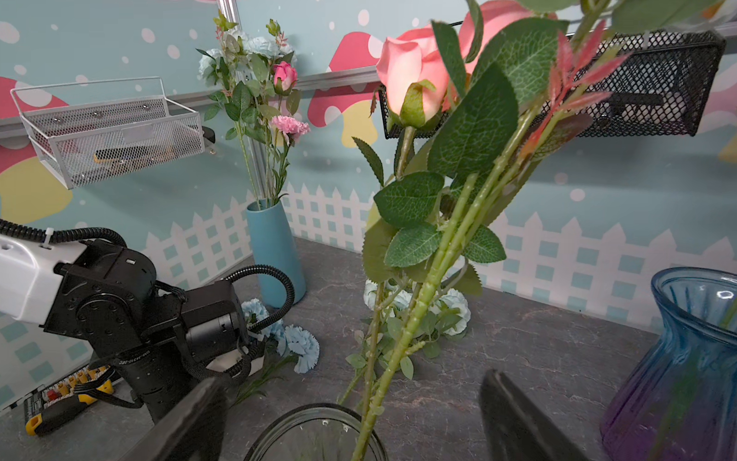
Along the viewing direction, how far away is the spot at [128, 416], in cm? 46.8 cm.
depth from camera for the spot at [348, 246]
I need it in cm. 91.4 cm.
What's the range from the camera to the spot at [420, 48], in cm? 19.4 cm.
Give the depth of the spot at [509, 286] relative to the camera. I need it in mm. 702 mm.
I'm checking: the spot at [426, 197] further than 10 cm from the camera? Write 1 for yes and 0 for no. 1
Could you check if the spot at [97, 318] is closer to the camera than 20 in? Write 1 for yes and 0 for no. 1
